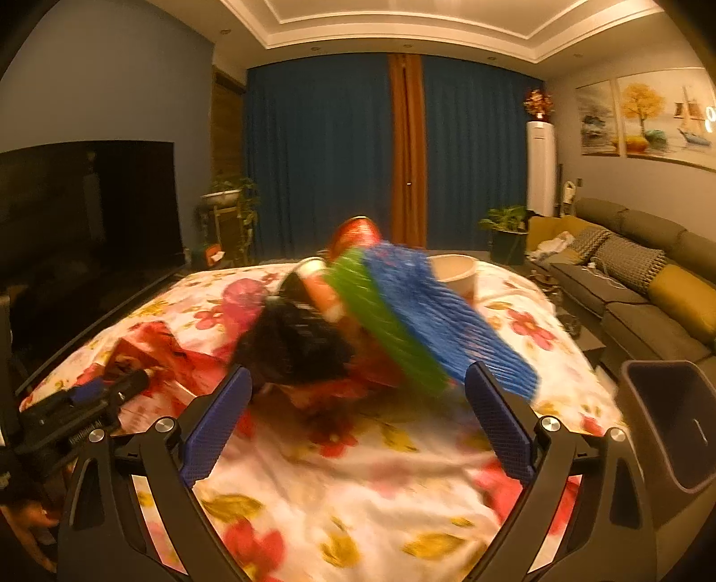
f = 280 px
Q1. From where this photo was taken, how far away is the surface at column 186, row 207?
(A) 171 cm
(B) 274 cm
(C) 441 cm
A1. A

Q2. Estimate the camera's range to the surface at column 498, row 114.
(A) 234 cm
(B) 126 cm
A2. A

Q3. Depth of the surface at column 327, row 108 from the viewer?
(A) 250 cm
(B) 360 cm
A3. A

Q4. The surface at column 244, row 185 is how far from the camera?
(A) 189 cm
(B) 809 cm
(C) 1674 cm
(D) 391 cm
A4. A

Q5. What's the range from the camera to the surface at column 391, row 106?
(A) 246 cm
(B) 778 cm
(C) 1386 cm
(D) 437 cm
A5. A

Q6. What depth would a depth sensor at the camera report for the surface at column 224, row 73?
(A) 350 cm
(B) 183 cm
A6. B

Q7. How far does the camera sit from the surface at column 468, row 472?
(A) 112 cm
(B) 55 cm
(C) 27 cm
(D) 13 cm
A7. D

